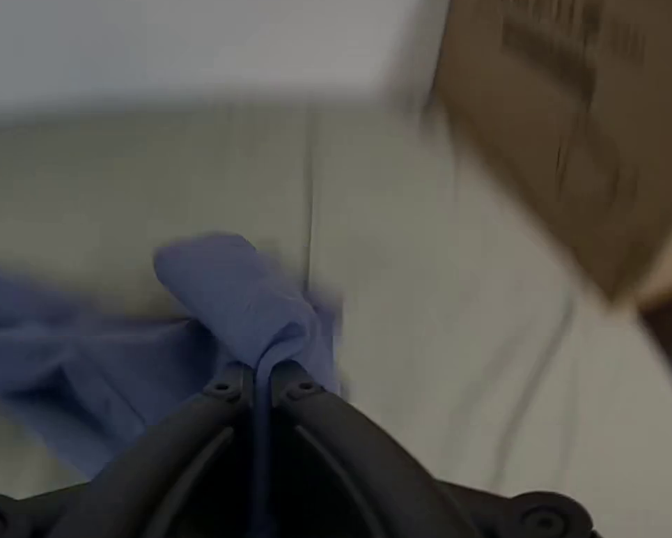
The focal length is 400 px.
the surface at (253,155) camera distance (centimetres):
46
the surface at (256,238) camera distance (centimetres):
37
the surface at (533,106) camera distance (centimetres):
51
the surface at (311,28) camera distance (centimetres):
65
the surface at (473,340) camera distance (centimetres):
33
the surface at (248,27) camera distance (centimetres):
61
